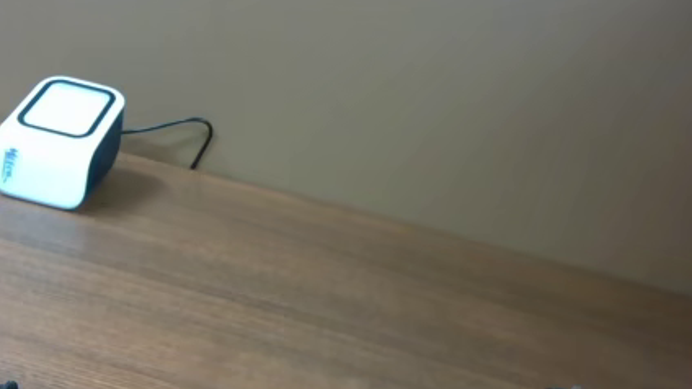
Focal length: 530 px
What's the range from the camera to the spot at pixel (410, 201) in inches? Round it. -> 25 in
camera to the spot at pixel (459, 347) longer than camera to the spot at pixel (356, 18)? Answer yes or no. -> No
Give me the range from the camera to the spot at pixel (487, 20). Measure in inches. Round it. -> 22 in
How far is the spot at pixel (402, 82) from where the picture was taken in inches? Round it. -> 23 in
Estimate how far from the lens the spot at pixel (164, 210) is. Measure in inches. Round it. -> 20 in
